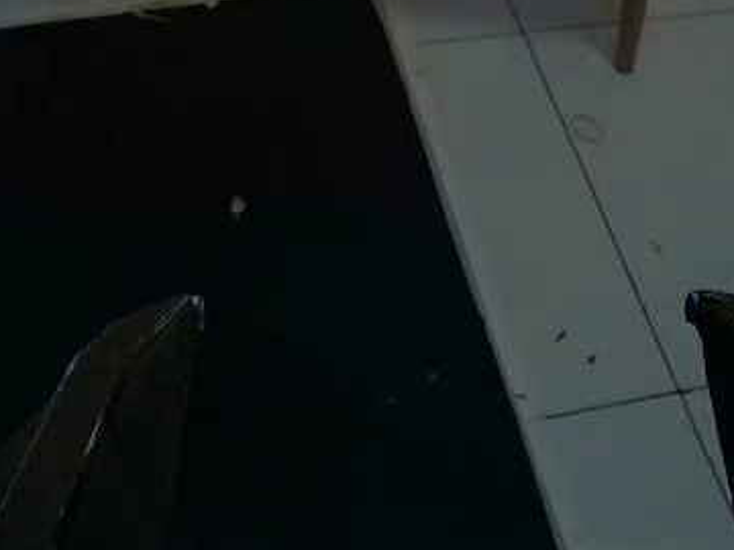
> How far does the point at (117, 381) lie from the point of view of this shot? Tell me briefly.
Its depth is about 0.084 metres.
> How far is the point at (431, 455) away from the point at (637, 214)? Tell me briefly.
Best guess: 0.382 metres.
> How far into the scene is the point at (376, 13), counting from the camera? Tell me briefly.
Around 1.122 metres.
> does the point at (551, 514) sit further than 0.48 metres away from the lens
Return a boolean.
true
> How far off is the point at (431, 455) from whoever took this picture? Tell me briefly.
The point at (431, 455) sits about 0.822 metres away.
